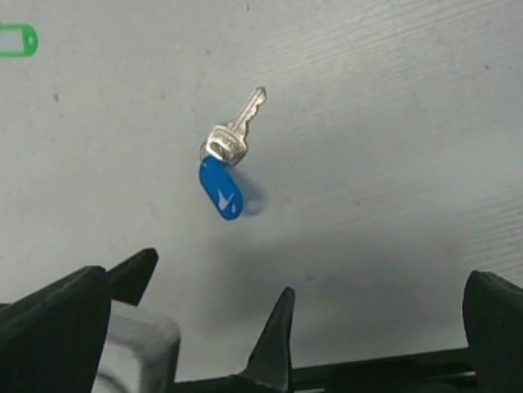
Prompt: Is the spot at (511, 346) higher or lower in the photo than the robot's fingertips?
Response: lower

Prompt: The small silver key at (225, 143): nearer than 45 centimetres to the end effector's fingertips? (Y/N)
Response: Y

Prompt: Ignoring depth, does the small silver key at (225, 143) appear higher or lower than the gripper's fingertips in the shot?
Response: higher

